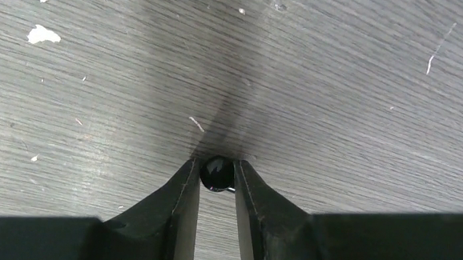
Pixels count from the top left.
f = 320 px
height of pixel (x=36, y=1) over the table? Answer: 0.0 cm.
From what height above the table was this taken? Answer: 10.4 cm.
